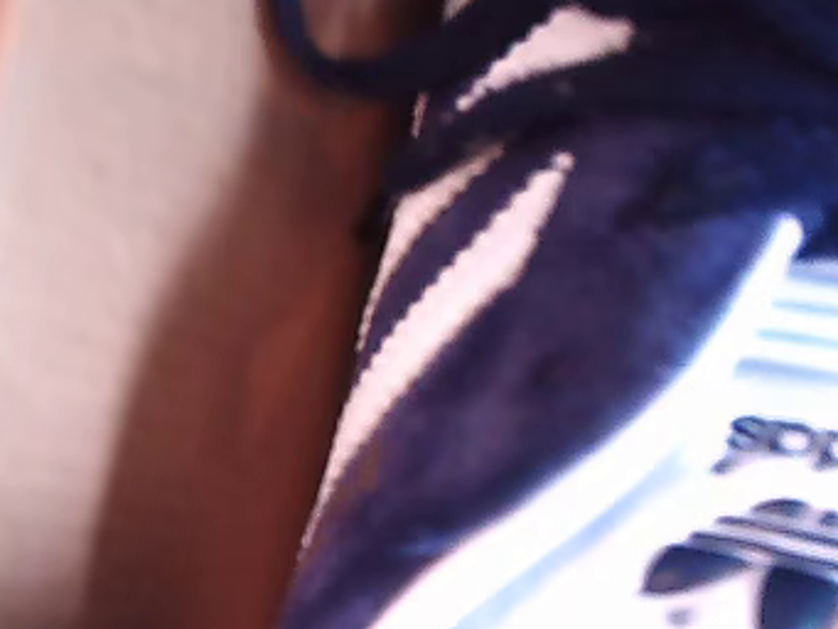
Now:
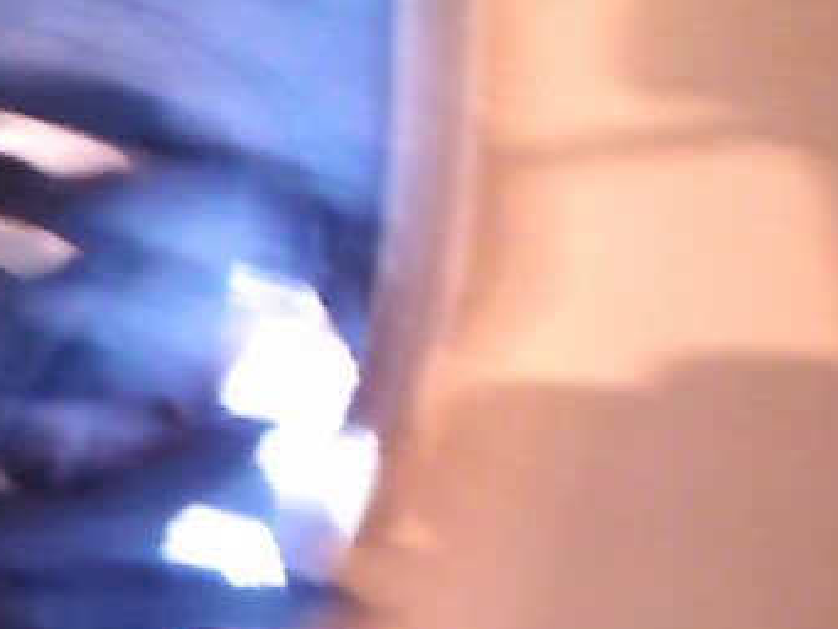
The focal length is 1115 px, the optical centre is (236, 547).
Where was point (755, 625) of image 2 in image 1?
out of view
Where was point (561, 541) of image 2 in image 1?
out of view
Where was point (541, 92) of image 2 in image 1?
out of view
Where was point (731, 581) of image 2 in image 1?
out of view
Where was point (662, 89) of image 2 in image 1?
out of view
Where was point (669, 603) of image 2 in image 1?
out of view
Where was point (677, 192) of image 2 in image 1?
out of view
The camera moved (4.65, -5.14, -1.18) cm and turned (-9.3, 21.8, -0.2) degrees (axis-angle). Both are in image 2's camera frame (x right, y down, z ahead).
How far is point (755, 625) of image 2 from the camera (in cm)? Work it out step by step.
In image 1: out of view, so can't triangulate
Depth ≈ 16.4 cm
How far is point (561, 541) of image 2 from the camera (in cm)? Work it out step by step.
In image 1: out of view, so can't triangulate
Depth ≈ 17.0 cm
